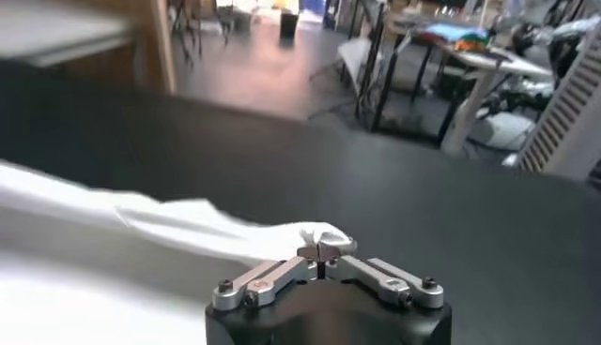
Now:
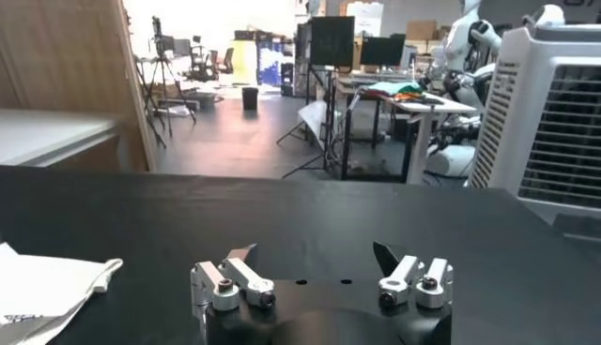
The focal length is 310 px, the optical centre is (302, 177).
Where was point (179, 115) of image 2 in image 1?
[211, 33]
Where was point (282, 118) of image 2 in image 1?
[319, 52]
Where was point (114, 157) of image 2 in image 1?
[130, 66]
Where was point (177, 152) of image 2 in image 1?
[204, 73]
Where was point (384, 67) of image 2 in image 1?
[445, 9]
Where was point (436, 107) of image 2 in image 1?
[502, 64]
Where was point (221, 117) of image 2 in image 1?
[254, 42]
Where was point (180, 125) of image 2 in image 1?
[211, 44]
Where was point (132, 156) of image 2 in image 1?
[149, 68]
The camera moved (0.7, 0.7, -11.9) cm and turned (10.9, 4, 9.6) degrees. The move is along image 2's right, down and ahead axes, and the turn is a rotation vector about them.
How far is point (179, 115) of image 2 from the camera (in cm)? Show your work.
Match in image 1: (211, 33)
Lens distortion: small
Without the rotation = (211, 33) rotated by (-10.9, -4, -9.6) degrees = (176, 115)
Disparity in x = 176 − 179 = -3 px, too small to triangulate
Depth ≈ 468.3 cm
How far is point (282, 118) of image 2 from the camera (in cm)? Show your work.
Match in image 1: (319, 52)
Lens distortion: small
Without the rotation = (319, 52) rotated by (-10.9, -4, -9.6) degrees = (282, 117)
Disparity in y = 117 − 118 = -1 px, too small to triangulate
Depth ≈ 473.5 cm
